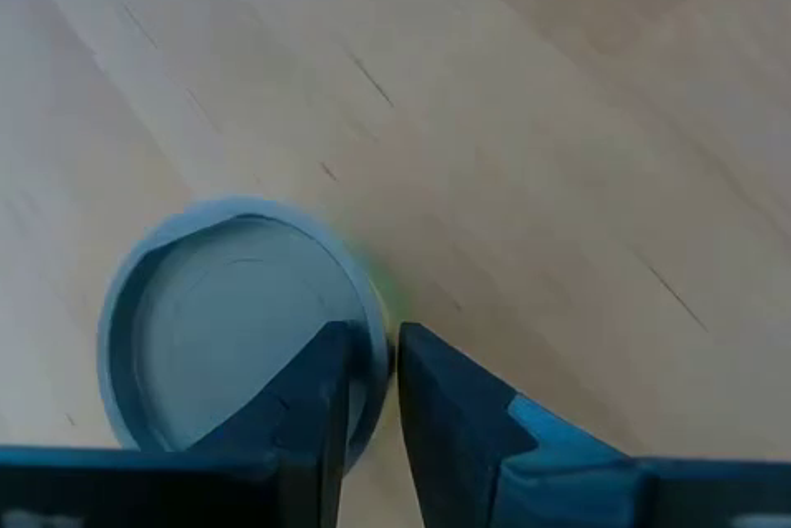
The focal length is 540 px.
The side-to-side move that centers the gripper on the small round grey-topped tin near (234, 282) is 1 inch to the left.
